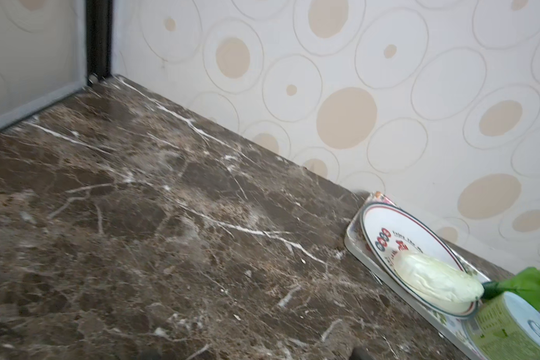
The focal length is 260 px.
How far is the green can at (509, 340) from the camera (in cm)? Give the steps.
True size ≈ 9.0 cm
Endpoints: (489, 359), (539, 313)
Apparent size = √((539 − 489)² + (359 − 313)²) = 68 px
Depth = focal length × true size / apparent size = 260 × 9.0 / 68 = 34.4 cm
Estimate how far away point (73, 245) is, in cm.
22.6
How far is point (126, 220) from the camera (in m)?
0.265
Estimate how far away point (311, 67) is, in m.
0.435
